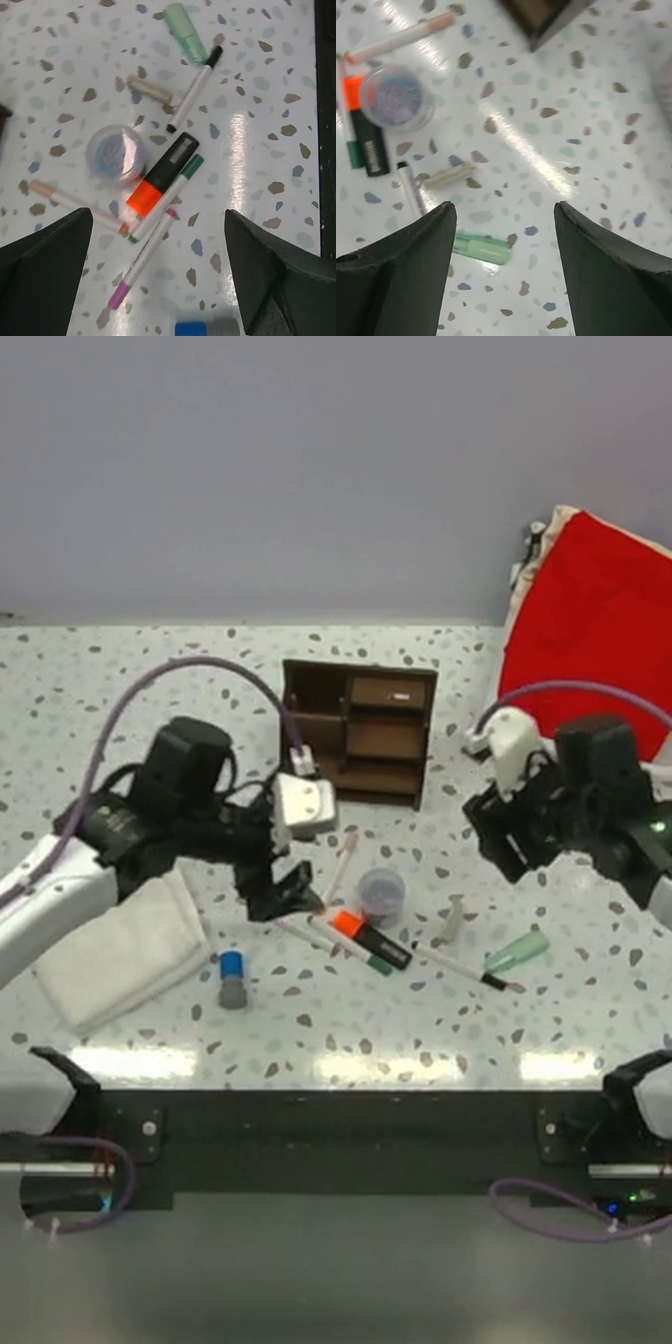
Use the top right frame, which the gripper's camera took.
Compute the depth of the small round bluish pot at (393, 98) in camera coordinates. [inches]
10.7 inches
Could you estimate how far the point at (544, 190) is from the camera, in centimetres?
32.8 centimetres
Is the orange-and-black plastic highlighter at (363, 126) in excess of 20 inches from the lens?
no
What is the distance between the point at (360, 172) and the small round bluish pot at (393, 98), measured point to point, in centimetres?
9.5 centimetres
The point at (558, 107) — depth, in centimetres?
32.3 centimetres
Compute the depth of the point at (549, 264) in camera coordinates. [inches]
13.2 inches
